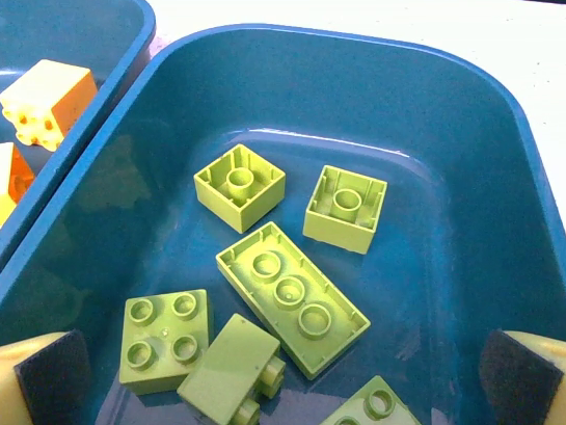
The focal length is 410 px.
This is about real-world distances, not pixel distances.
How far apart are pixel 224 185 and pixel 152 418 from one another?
106mm

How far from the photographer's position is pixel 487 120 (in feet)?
0.609

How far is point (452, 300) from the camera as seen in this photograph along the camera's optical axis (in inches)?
7.15

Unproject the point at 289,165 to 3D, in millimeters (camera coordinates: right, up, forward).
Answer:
(3, 26, 226)

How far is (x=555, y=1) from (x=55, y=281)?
0.484 metres

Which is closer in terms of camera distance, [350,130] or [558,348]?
[558,348]

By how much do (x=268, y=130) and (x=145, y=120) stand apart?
81mm

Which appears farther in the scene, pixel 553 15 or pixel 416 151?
pixel 553 15

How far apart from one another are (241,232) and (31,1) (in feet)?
0.634

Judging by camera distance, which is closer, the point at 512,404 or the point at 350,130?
the point at 512,404

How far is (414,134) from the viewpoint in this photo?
222mm

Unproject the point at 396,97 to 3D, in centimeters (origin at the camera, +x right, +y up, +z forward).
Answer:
(6.0, 6.1, 21.3)

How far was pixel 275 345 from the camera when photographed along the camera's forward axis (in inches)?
5.66

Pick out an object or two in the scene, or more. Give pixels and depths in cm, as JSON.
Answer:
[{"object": "teal tray", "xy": [484, 157], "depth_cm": 18.6}]

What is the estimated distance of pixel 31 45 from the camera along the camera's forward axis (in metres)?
0.255

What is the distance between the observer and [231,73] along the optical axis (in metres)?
0.209

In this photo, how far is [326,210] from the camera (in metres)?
0.195

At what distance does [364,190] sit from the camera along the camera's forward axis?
196mm
